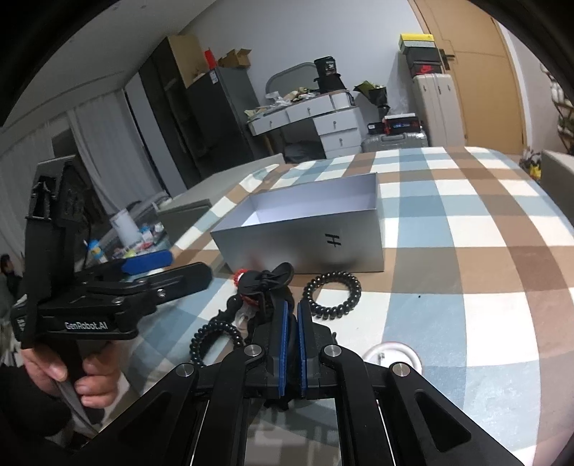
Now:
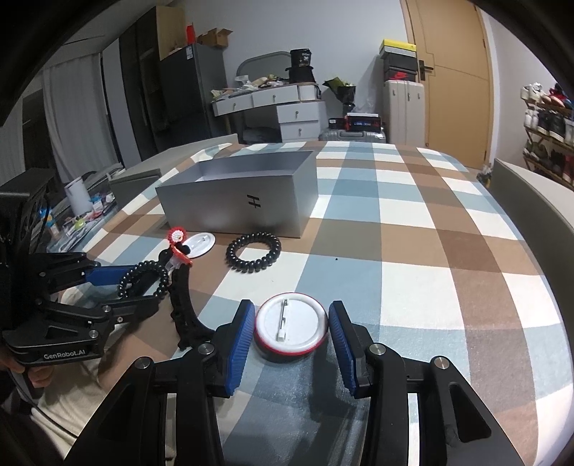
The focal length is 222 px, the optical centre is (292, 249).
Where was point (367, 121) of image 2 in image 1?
[406, 122]
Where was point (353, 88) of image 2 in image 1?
[384, 89]
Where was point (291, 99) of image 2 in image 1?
[326, 109]
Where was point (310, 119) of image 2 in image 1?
[349, 127]
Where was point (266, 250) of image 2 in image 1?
[345, 291]
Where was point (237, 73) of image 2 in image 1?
[266, 91]
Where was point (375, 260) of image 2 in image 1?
[457, 293]
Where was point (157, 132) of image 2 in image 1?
[198, 158]
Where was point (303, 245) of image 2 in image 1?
[383, 282]
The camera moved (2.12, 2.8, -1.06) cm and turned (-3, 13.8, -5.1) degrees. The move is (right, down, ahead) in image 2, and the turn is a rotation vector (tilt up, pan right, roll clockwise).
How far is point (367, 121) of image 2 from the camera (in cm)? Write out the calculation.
In image 1: (406, 122)
Lens distortion: too large to triangulate
Estimated depth ≈ 122.6 cm
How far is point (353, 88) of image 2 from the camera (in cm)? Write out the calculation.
In image 1: (384, 89)
Lens distortion: too large to triangulate
Estimated depth ≈ 146.0 cm
